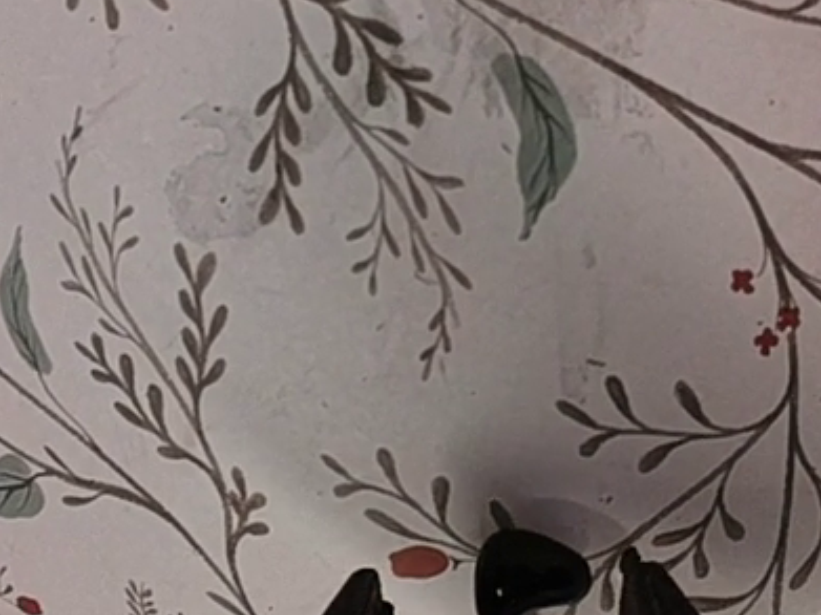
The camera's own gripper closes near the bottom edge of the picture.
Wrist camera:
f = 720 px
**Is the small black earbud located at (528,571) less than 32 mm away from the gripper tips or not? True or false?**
True.

